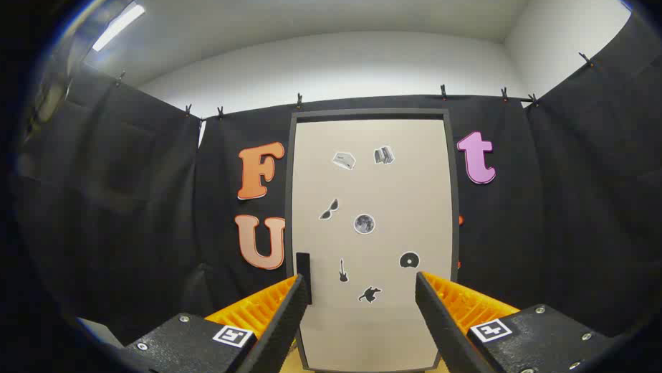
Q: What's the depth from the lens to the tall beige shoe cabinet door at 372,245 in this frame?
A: 448 millimetres
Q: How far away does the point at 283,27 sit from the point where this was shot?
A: 1511 millimetres
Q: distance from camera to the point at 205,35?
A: 1508 millimetres
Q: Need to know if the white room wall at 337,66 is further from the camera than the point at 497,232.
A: yes
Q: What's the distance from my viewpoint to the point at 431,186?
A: 444 millimetres
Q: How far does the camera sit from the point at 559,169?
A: 669 millimetres
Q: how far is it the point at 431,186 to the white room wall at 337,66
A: 1390 millimetres
